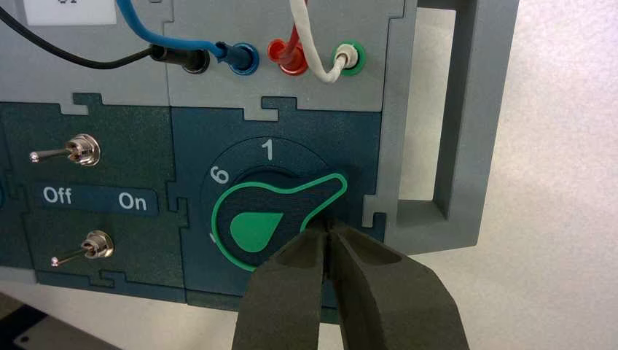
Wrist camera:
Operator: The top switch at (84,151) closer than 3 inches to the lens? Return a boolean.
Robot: False
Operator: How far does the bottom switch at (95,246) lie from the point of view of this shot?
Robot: 7 inches
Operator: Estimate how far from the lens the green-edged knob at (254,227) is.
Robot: 5 inches
